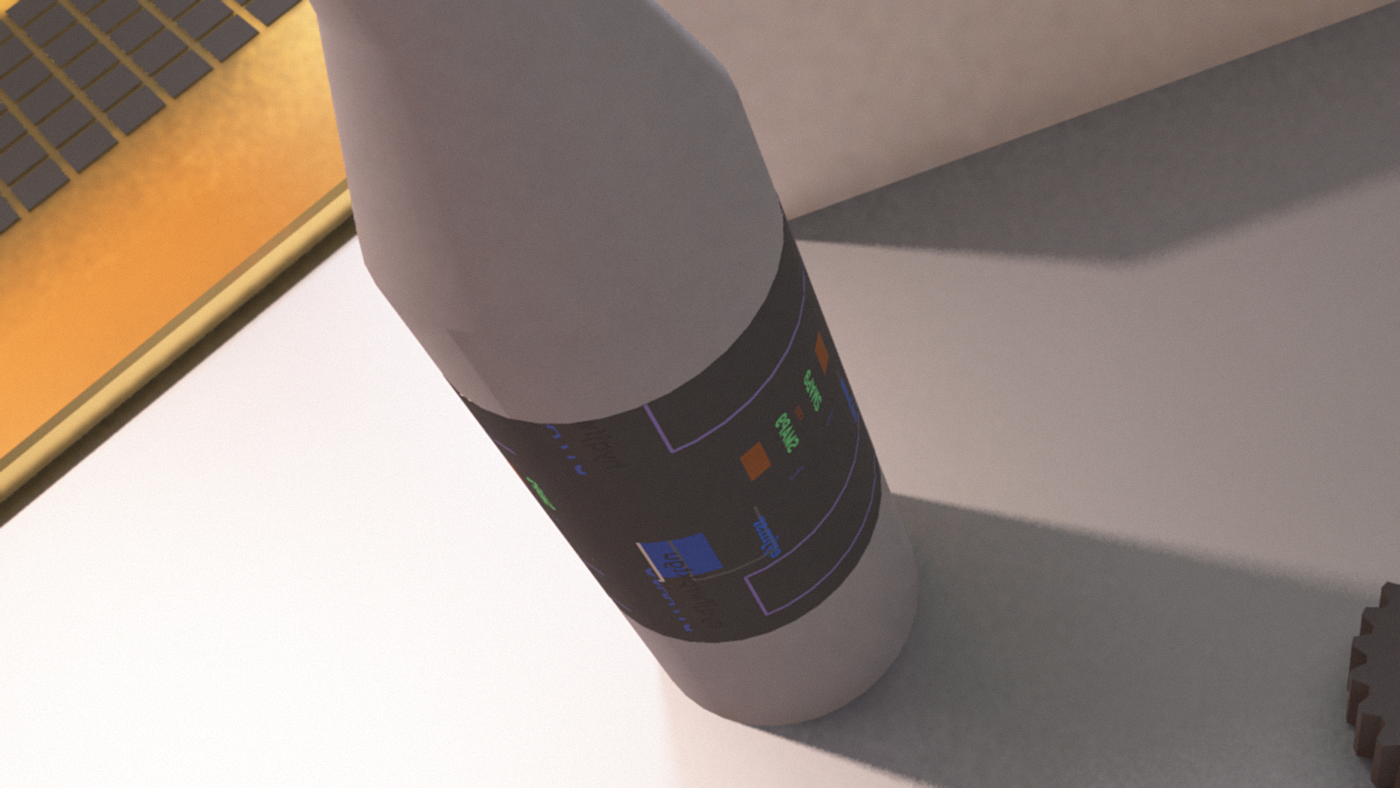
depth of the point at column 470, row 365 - 213 mm
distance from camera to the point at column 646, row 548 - 250 mm
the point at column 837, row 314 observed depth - 365 mm
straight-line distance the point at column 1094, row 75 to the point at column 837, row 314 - 87 mm
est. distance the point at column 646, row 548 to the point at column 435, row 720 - 108 mm
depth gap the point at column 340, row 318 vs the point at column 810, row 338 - 176 mm
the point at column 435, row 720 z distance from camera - 334 mm
